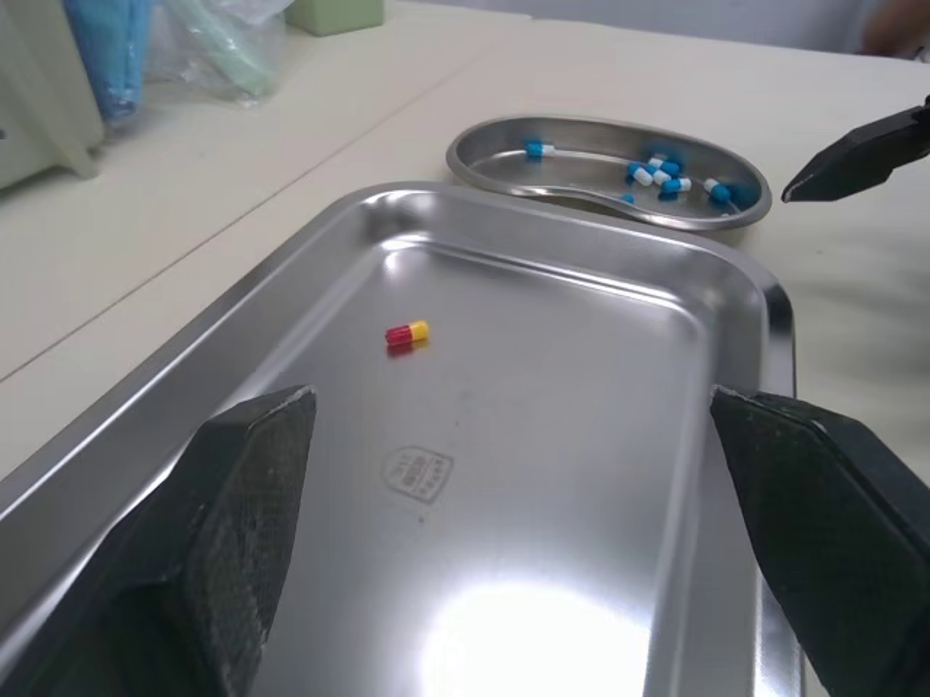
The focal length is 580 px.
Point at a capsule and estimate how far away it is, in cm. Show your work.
Location: (404, 334)
Endpoints: (385, 339), (429, 328)
Apparent size = √((429 - 385)² + (339 - 328)²) = 45 px
Actual size ≈ 1.9 cm
Depth = focal length × actual size / apparent size = 580 × 1.9 / 45 = 24.5 cm
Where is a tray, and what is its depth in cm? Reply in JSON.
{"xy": [586, 167], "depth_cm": 36.7}
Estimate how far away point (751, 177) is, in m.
0.313
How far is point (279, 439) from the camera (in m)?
0.082
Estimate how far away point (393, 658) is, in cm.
15.5
